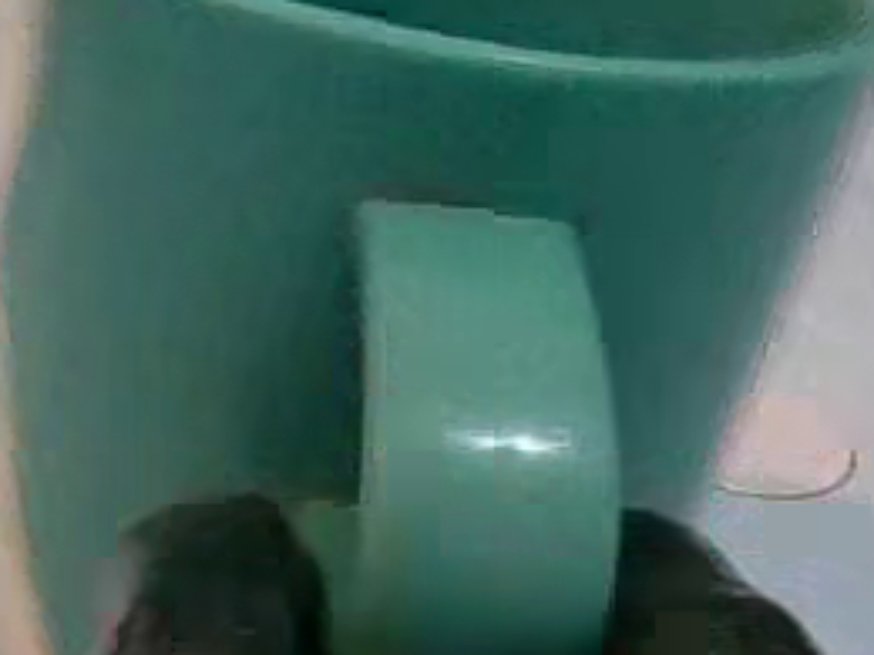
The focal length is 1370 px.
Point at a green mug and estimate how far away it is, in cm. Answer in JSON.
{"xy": [425, 169], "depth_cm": 8.9}
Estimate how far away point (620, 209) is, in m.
0.093
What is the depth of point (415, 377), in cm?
7.9
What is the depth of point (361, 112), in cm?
8.8
